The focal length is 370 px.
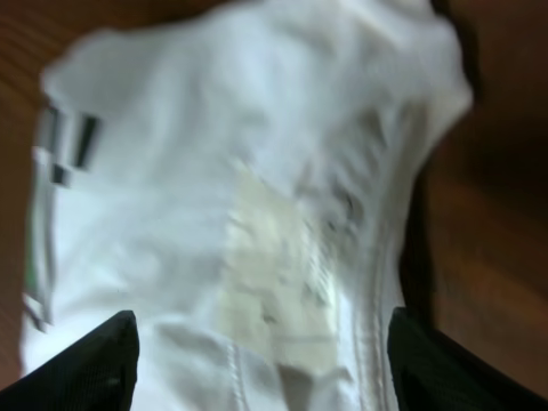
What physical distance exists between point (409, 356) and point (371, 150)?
9.4 centimetres

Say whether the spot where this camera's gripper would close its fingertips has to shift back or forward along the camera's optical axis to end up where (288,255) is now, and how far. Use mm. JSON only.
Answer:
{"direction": "forward", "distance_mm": 69}

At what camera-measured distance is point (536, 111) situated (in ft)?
0.485

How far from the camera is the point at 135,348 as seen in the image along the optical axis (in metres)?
0.093

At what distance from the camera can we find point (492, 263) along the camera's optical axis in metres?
0.152

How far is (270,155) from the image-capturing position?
0.559ft

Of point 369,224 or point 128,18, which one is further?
point 128,18

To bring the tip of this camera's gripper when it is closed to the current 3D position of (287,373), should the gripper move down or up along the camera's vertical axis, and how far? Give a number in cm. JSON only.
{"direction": "down", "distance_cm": 3.7}

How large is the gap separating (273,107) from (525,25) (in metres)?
0.106

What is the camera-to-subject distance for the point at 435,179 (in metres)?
0.161

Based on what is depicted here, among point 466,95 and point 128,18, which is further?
point 128,18

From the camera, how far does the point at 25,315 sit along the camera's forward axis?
26.2 cm

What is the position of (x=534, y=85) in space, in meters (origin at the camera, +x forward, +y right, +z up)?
(0.148, 0.103, 0.047)

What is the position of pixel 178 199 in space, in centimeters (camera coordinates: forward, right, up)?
(18.3, -4.8, 0.3)

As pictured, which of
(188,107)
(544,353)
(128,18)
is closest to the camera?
(544,353)

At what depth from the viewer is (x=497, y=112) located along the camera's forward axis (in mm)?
153

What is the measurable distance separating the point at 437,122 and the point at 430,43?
0.107 feet

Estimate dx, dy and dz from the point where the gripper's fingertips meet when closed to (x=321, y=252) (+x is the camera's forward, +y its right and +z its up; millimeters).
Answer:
(63, 24, 14)

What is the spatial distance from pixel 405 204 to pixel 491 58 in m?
0.069

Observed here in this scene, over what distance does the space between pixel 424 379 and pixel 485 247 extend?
0.095 metres

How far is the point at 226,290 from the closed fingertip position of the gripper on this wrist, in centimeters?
7.8

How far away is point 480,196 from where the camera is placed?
15.4 cm

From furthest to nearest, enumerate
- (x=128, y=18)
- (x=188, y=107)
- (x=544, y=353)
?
1. (x=128, y=18)
2. (x=188, y=107)
3. (x=544, y=353)

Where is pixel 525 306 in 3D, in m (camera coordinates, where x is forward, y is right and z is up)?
(0.147, 0.098, -0.039)

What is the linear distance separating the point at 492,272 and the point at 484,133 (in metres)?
0.057

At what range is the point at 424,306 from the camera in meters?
0.161
